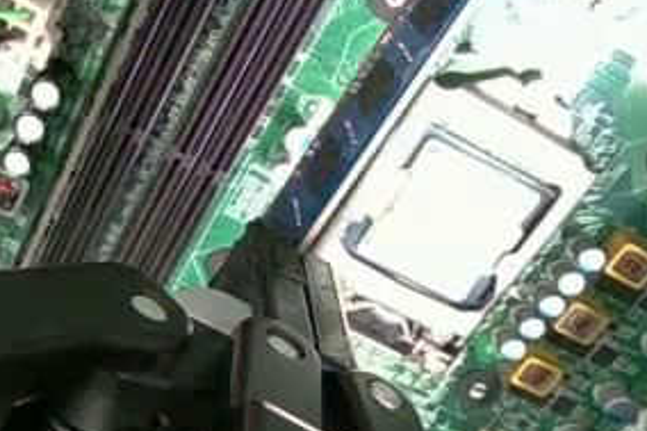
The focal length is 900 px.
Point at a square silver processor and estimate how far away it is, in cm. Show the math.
Position in the image: (468, 188)
Edges: (373, 300), (525, 117)
Span in the image = sqrt((525 - 373)**2 + (300 - 117)**2) = 238 px
True span ~ 5.5 cm
Depth = focal length * true span / span in the image = 900 * 5.5 / 238 = 20.8 cm
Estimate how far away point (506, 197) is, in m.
0.206
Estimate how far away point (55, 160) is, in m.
0.205
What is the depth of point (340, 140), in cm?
19.8
